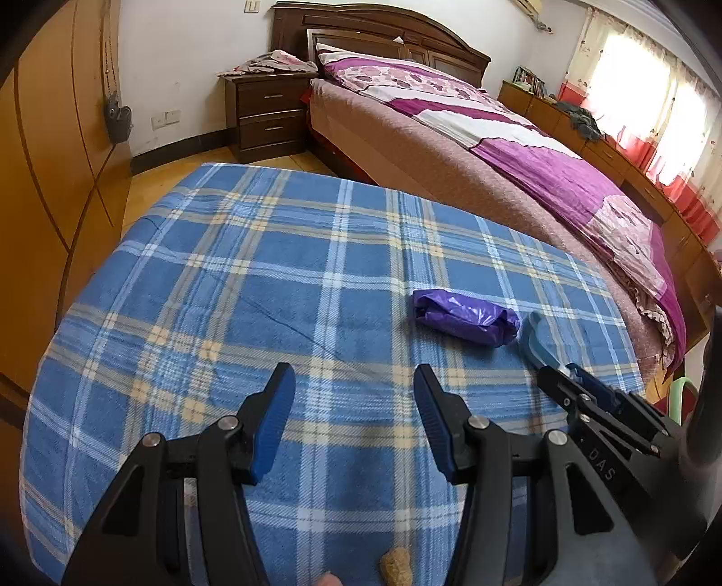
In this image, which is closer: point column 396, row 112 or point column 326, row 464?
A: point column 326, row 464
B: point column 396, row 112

A

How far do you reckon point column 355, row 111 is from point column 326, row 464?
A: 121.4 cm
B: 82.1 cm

A

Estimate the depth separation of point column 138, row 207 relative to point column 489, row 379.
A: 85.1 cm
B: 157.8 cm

A

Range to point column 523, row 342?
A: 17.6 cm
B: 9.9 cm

A

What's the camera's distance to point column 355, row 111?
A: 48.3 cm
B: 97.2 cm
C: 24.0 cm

B

